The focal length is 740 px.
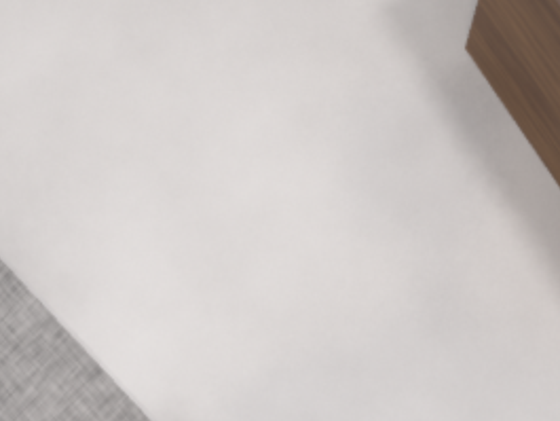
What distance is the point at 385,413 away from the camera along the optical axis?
22.2cm

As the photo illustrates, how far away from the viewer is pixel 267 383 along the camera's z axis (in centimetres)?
22.9

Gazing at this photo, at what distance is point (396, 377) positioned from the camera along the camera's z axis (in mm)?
225

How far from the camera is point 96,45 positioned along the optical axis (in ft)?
0.877

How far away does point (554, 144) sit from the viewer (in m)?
0.222

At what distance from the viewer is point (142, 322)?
0.239 meters
